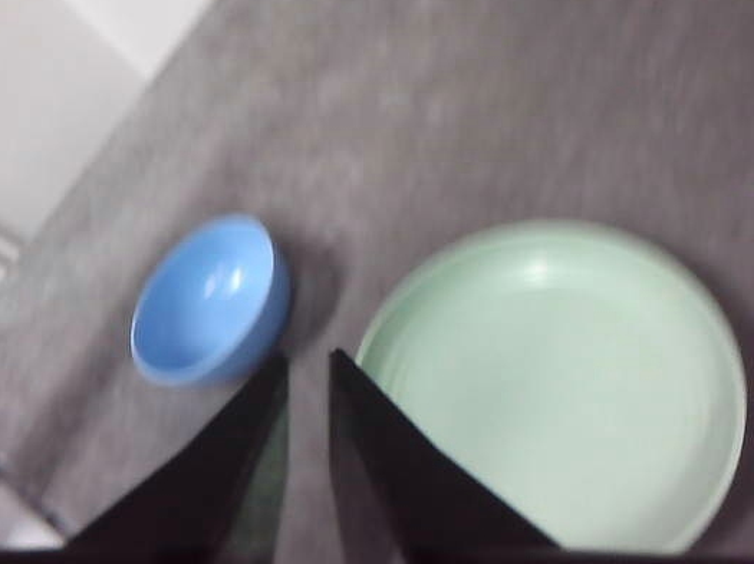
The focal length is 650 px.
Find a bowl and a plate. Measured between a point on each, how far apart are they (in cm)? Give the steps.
Bowl: pixel (211, 300), depth ≈ 53.7 cm
Plate: pixel (555, 385), depth ≈ 34.4 cm
Difference across the image ≈ 21.1 cm
Depth difference = 53.7 - 34.4 = 19.3 cm
Straight-line distance = sqrt(difference across the image^2 + depth difference^2) = sqrt(21.1^2 + 19.3^2) = 28.6 cm
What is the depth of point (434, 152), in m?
0.50
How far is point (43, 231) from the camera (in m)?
0.82
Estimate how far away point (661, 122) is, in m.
0.40
